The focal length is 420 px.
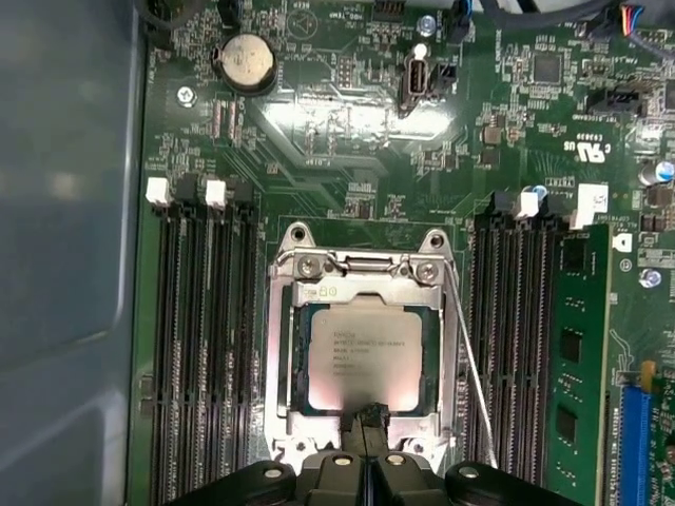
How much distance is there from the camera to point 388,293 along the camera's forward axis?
0.16m

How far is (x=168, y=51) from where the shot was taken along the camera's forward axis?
165 mm

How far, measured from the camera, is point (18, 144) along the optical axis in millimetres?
100

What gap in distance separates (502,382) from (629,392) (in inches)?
2.16

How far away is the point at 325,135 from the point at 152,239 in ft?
0.26

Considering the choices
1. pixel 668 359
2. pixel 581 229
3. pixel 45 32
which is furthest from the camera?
pixel 668 359

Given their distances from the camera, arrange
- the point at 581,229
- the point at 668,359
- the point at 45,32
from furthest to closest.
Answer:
the point at 668,359 > the point at 581,229 > the point at 45,32

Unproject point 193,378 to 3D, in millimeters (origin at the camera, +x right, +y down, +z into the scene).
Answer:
(-56, 47, 163)

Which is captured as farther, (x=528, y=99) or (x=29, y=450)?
(x=528, y=99)

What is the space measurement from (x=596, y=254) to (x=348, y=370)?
3.90 inches

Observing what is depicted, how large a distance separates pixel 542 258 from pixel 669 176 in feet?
0.20

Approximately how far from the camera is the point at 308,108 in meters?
0.17

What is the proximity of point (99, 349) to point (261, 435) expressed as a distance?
0.226 feet

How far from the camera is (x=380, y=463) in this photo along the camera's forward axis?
0.11 m

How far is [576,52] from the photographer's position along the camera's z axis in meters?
0.17

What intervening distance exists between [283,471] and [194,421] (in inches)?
2.98

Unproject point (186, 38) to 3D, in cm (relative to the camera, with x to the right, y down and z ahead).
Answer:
(-6.0, -8.8, 16.5)

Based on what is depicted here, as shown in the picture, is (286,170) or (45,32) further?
(286,170)

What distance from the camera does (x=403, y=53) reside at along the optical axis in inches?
6.72

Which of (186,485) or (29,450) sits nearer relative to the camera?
(29,450)

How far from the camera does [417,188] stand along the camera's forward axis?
17.1 cm

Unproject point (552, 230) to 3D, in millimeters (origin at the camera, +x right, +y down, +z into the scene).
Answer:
(84, -11, 161)

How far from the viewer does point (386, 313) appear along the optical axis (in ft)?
0.53
